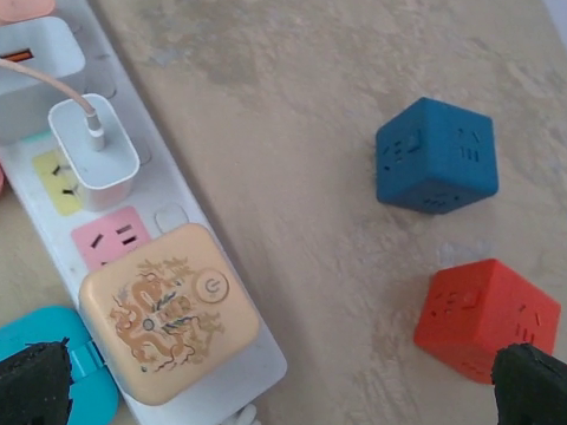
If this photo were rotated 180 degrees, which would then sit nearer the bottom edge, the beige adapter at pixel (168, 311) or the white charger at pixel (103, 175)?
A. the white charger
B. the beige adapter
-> A
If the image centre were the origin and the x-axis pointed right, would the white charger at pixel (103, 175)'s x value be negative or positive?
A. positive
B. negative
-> B
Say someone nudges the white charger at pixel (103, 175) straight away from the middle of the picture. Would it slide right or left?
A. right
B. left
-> B
